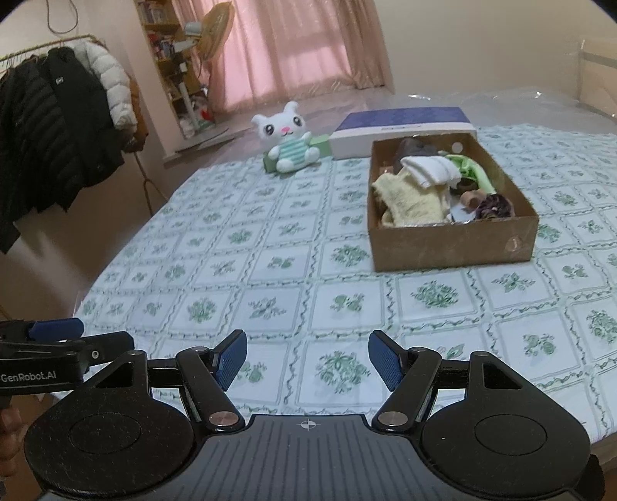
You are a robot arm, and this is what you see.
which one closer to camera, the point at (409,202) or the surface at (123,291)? The point at (409,202)
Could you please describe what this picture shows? A robot's black gripper faces a covered surface holding an open box of cloth items, a plush toy and a closed box, with jackets hanging on a rack to the left and a curtained window behind.
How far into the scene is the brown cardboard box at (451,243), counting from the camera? 11.9 inches
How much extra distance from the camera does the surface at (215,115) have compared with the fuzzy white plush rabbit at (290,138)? 56.9 inches
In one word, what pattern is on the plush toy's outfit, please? Striped
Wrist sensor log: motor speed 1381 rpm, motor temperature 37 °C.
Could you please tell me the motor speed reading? 1381 rpm
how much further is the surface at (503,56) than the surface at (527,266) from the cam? 25.4 inches
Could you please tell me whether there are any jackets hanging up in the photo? Yes, there are jackets hanging on the left.
